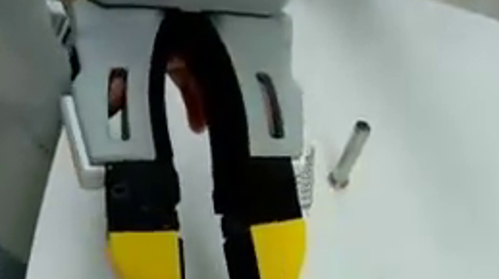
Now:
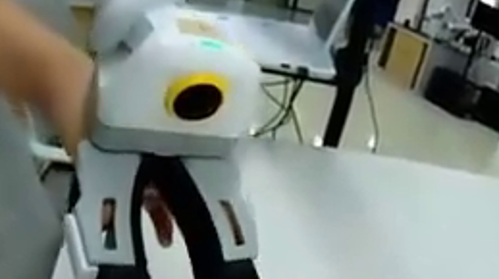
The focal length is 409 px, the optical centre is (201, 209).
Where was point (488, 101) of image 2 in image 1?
out of view
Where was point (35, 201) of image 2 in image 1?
[47, 47]
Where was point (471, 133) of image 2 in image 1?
out of view
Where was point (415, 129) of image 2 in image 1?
out of view
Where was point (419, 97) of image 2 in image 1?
out of view
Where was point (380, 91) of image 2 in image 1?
out of view
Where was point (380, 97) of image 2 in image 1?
out of view
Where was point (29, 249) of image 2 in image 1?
[43, 96]
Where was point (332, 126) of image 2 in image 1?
out of view
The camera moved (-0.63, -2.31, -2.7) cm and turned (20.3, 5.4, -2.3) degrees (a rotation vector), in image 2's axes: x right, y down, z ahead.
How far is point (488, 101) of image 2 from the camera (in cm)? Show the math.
In image 1: out of view, so can't triangulate
Depth ≈ 420.6 cm
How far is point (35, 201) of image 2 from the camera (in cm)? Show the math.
In image 1: (47, 47)
Lens distortion: too large to triangulate
Depth ≈ 36.9 cm
